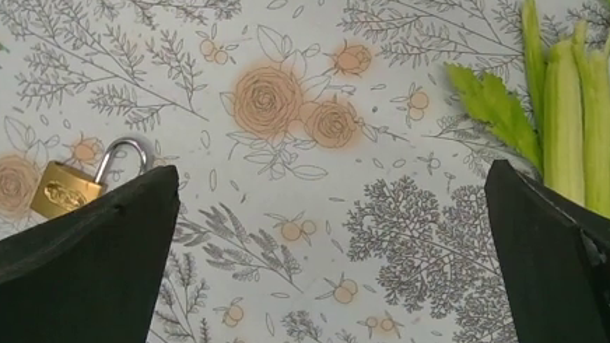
the brass padlock at pixel <65, 189> distance along gripper axis - 9.1 cm
required lateral move for the brass padlock at pixel <65, 189> - Left
